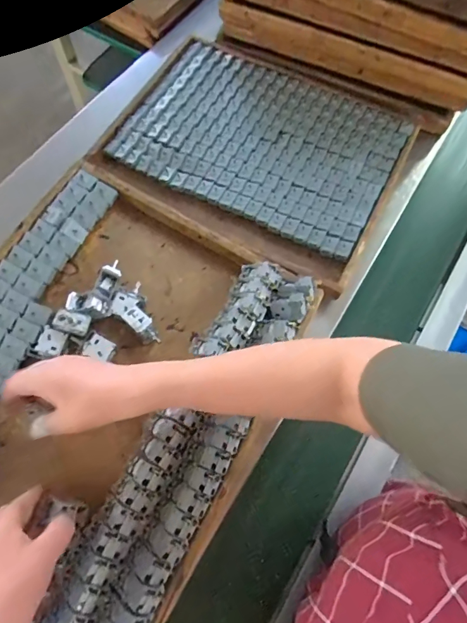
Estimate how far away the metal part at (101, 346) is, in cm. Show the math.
Endpoints: (84, 341), (112, 357)
Physical size ≈ 4.0 cm
Size in the image = √((112 - 84)² + (357 - 341)²) = 32 px
Focal length ≈ 410 px
Depth = focal length · physical size / size in the image = 410 · 4.0 / 32 = 51.2 cm
